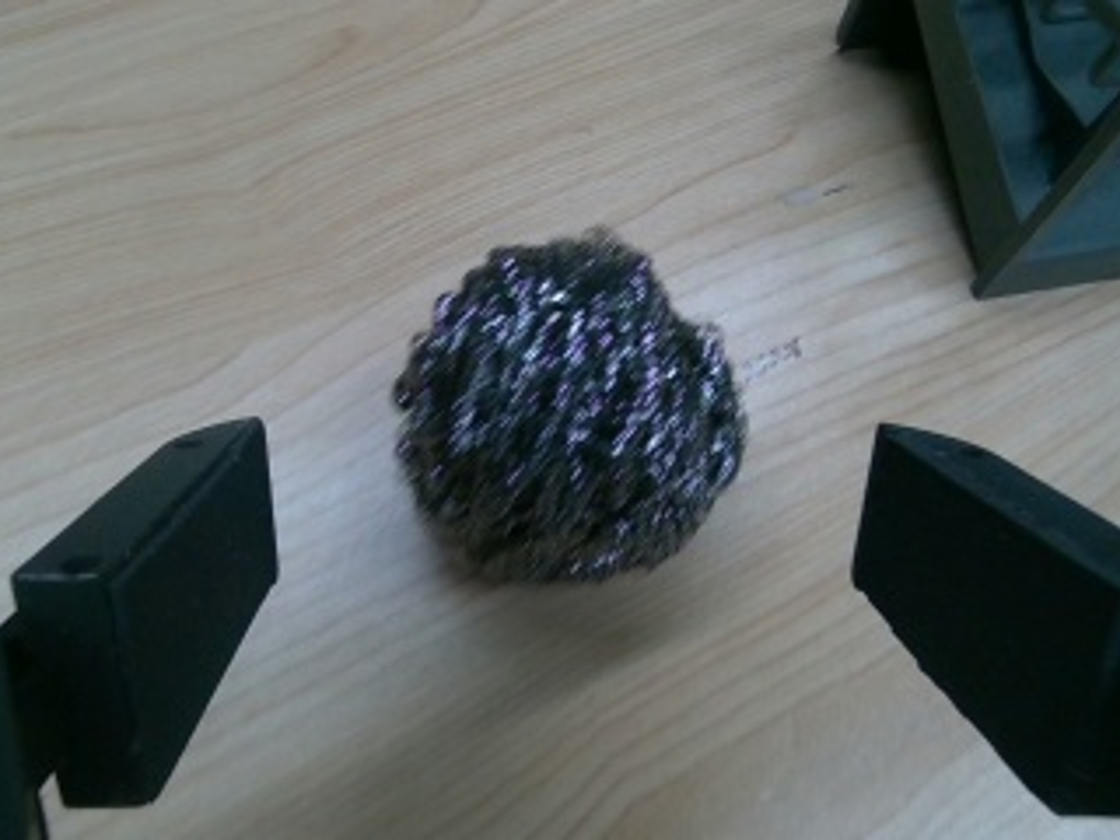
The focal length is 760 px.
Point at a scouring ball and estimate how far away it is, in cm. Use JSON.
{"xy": [568, 393], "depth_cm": 11.3}
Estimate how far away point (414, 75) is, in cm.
21.6
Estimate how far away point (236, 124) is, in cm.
20.6
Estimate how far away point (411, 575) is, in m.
0.152
